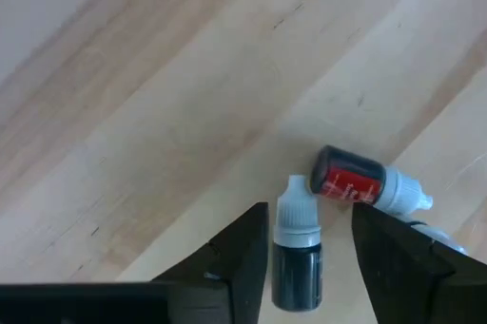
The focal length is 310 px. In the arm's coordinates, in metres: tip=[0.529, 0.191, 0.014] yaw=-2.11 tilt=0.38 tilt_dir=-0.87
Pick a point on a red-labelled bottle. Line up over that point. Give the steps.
Red-labelled bottle: at (351, 178)
Spot straight below the gripper: (315, 218)
Error right in the image ≈ 0.012 m
Error up in the image ≈ 0.014 m
Image right, in the arm's axes = (cos(yaw), sin(yaw)) = (cos(-2.11), sin(-2.11)) = (-0.513, -0.858)
Image up, in the arm's axes = (-sin(yaw), cos(yaw)) = (0.858, -0.513)
Move = error right × image right + error up × image up = 0.012 × (-0.513, -0.858) + 0.014 × (0.858, -0.513) = (0.006, -0.017) m
Goal = tip + move = (0.529, 0.191) + (0.006, -0.017) = (0.535, 0.174) m
Length of the move = √(0.006² + (-0.017)²) = 0.018 m
Lined up already (within 0.02 m)? 0.018 < 0.02, so yes
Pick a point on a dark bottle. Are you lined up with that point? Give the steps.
Dark bottle: at (297, 258)
Spot straight below the gripper: (315, 218)
Error right in the image ≈ -0.007 m
Error up in the image ≈ -0.014 m
Image right, in the arm's axes = (cos(yaw), sin(yaw)) = (cos(-2.11), sin(-2.11)) = (-0.513, -0.858)
Image up, in the arm's axes = (-sin(yaw), cos(yaw)) = (0.858, -0.513)
Move = error right × image right + error up × image up = -0.007 × (-0.513, -0.858) + (-0.014) × (0.858, -0.513) = (-0.008, 0.013) m
Goal = tip + move = (0.529, 0.191) + (-0.008, 0.013) = (0.521, 0.204) m
Length of the move = √((-0.008)² + 0.013²) = 0.015 m
Lined up (within 0.02 m)? 0.015 < 0.02, so yes
